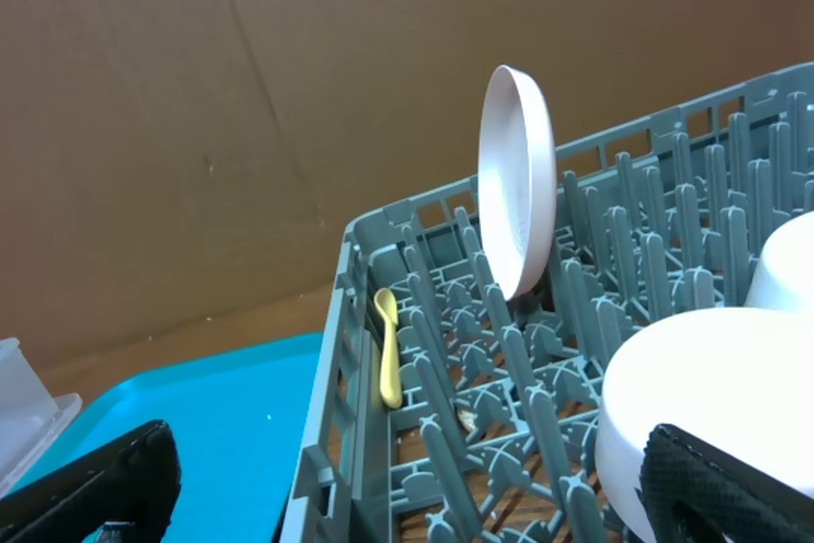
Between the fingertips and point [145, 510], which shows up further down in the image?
point [145, 510]
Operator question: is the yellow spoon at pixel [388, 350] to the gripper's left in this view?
yes
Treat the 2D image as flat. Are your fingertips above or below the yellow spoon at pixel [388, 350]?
below
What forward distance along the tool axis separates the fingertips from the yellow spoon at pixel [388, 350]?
267mm
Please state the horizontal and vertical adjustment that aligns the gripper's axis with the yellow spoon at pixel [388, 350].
left: 19mm and down: 157mm
